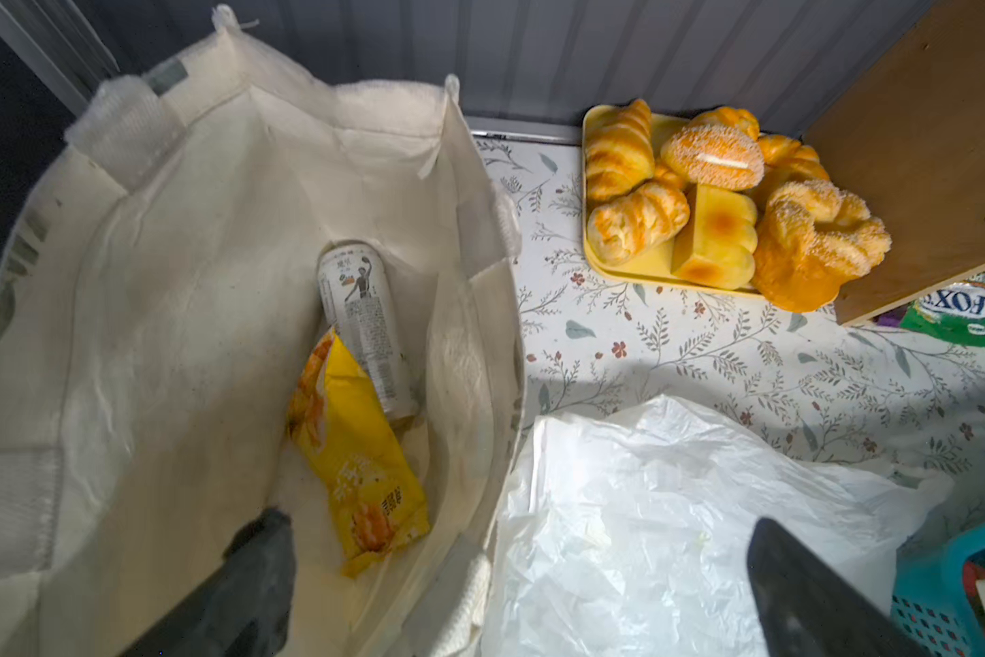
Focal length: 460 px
How far do the arm's fingertips sit from the yellow snack packet, in centimetres? Answer in JSON.

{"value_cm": 24.6}

The plastic bag @ column 637, row 495: left or right of the hand? Answer in JSON.

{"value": "right"}

Moving forward 40 cm along where it's aimed, does the hand stay short of the plastic bag @ column 637, row 495? Answer in JSON.

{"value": false}

Measure the gap from the fingertips to the silver-white drink can. (Unit: centimetres) Answer in JSON.

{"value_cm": 33.5}

